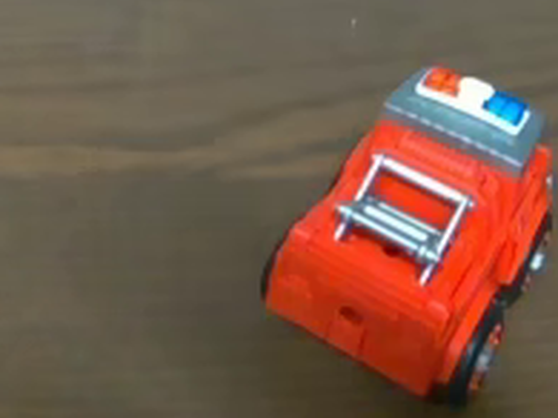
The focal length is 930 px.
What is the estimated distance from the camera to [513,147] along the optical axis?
0.833ft

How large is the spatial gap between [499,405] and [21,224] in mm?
156

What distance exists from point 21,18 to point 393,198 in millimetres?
207

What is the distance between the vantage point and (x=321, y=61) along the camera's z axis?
1.241ft

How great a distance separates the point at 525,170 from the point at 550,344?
0.207 feet

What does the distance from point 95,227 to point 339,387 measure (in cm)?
9.4

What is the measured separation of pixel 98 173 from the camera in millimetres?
323

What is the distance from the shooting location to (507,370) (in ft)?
0.94

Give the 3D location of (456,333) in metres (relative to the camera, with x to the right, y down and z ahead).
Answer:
(0.044, 0.031, 0.249)

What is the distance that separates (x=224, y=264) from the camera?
302 mm

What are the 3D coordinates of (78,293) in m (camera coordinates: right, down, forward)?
(-0.063, 0.026, 0.288)

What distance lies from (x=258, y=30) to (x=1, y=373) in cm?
18.7

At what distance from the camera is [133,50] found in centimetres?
37.2

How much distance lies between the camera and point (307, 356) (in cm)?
28.2

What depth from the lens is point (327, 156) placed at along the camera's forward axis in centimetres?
34.0

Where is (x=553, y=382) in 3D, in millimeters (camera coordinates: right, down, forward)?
(77, 49, 285)

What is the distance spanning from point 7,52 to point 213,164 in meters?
0.10

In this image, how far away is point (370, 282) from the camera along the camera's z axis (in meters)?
0.24
